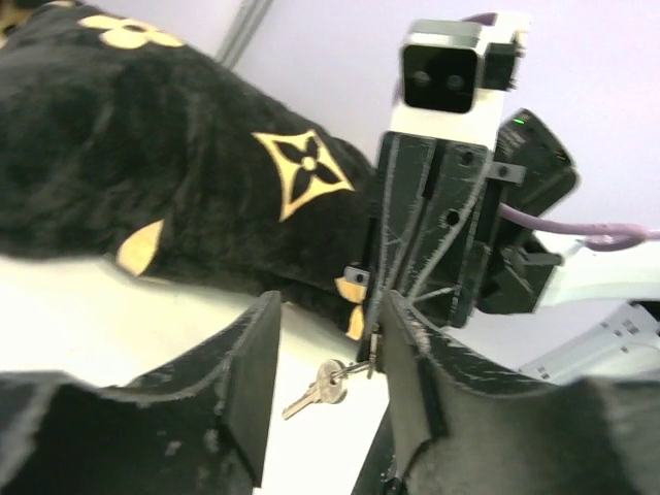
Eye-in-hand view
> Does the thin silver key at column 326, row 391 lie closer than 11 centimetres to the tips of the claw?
Yes
